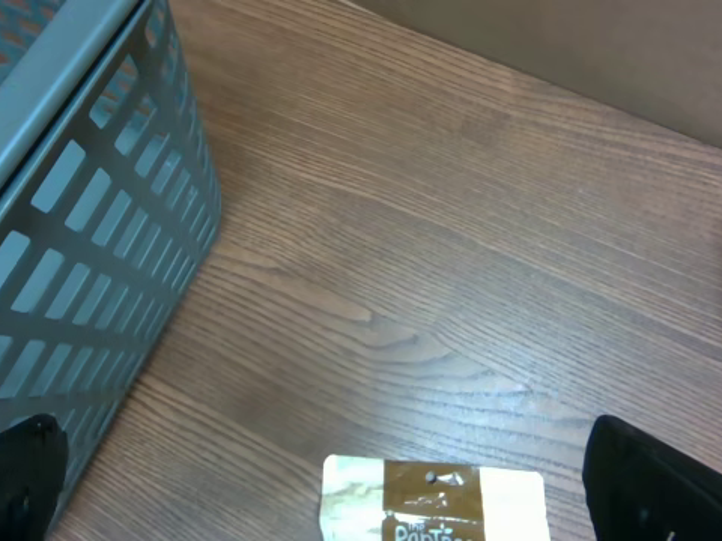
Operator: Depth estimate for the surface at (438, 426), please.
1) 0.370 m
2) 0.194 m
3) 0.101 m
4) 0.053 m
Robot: 1)
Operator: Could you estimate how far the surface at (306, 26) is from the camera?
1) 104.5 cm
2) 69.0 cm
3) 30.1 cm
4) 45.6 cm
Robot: 4)
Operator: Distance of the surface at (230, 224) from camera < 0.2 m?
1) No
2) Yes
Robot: 1)
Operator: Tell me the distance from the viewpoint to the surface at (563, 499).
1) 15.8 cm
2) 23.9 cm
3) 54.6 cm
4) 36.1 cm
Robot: 4)
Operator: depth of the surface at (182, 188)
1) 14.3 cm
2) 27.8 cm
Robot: 2)
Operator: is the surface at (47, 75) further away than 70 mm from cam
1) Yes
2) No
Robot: 1)
